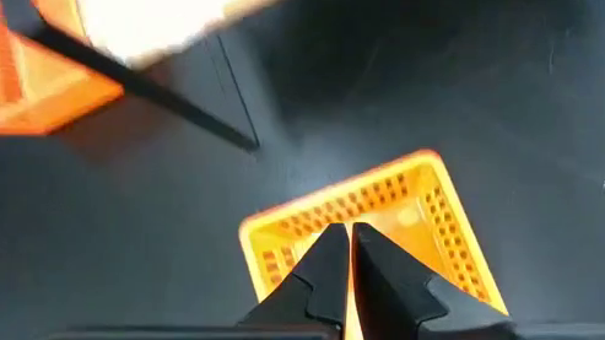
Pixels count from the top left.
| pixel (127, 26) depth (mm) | 144 |
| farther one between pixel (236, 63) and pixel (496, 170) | pixel (236, 63) |
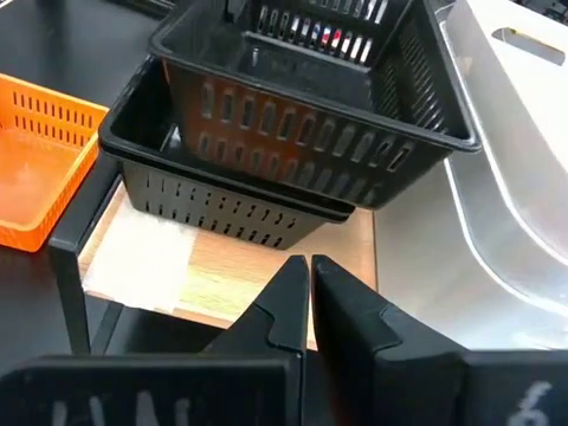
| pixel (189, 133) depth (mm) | 150 |
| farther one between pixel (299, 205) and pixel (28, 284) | pixel (28, 284) |
